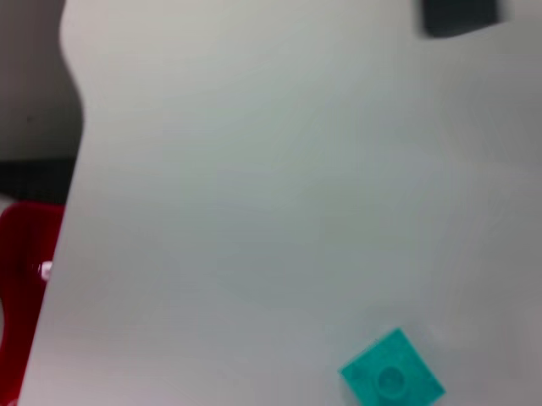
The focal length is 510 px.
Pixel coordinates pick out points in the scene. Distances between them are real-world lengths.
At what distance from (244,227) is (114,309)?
0.066 metres

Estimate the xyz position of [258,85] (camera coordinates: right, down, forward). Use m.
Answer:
(-0.009, -0.060, 0.256)

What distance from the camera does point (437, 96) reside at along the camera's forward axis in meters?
0.256

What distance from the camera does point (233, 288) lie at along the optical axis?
0.749ft

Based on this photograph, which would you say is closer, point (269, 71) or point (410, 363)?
point (410, 363)

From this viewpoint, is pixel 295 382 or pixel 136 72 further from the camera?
pixel 136 72

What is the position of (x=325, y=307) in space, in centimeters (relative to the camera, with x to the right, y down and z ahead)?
(2.2, 4.5, 22.7)

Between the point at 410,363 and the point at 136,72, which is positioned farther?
the point at 136,72

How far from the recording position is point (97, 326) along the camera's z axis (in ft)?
0.729

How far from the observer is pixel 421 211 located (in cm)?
24.0

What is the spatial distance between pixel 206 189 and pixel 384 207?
0.084m

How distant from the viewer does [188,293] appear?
0.227m

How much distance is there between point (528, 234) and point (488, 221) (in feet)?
0.061

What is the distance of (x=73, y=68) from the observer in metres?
0.257

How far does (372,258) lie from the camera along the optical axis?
0.233m

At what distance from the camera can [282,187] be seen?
0.793ft

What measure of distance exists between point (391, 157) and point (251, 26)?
9.9 centimetres

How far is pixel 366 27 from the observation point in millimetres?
267

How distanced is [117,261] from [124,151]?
0.173 ft

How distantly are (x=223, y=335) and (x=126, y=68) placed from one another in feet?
0.457

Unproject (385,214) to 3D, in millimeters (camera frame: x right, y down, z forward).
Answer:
(51, 4, 239)
